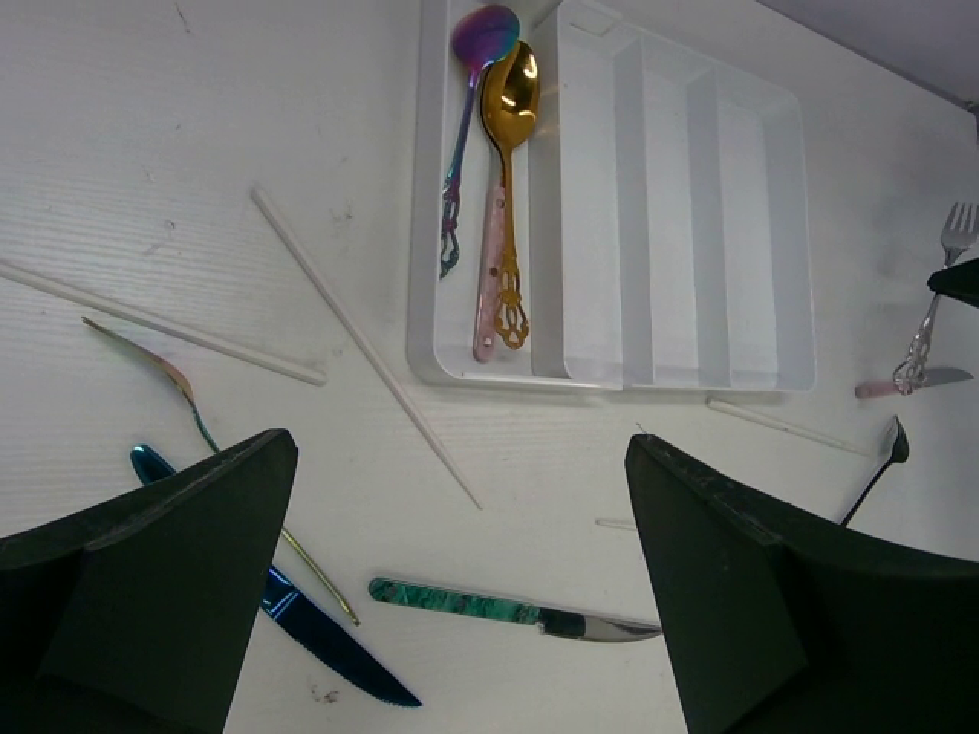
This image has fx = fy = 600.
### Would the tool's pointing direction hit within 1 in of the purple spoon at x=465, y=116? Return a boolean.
false

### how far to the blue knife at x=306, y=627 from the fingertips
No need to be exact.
9 in

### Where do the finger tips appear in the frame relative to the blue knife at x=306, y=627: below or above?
above

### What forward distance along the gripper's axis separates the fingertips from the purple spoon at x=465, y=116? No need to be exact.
11 in

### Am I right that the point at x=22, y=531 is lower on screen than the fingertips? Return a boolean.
true

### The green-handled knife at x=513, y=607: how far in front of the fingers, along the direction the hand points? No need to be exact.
2 in

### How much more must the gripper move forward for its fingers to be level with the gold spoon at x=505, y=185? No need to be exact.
10 in

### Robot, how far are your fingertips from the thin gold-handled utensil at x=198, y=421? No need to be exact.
8 in

